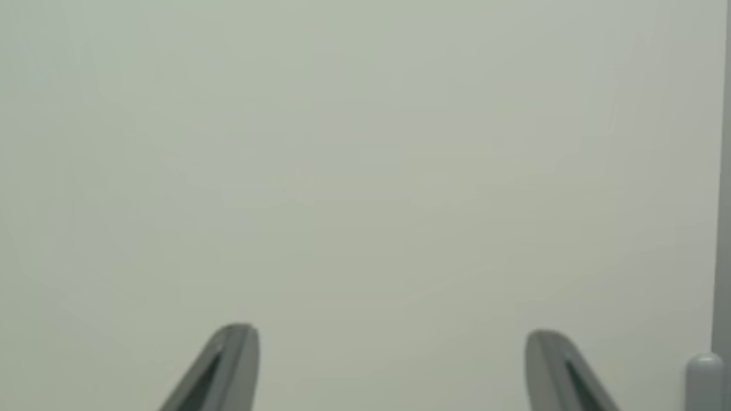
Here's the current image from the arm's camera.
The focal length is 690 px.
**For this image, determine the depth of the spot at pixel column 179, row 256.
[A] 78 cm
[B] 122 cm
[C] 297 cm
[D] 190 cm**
A

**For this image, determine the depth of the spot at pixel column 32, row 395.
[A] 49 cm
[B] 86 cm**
B

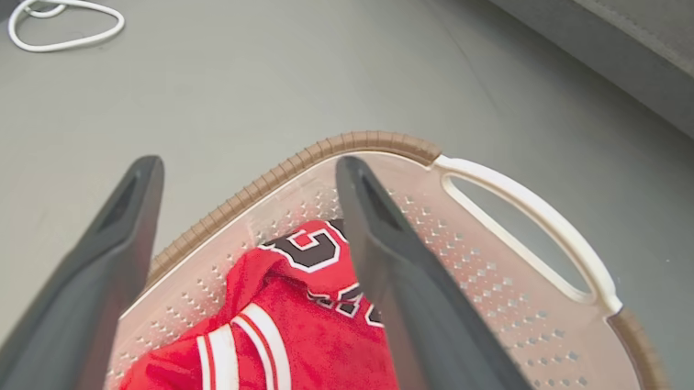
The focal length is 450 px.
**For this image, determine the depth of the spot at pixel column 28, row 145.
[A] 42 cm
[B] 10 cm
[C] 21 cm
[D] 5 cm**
A

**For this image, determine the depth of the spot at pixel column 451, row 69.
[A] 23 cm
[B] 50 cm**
B

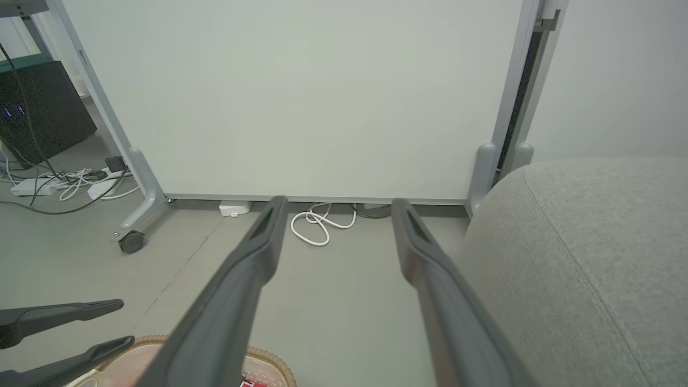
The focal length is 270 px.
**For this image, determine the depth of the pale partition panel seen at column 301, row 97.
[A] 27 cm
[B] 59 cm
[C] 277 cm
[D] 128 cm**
B

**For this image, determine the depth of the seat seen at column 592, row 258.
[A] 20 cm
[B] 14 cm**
A

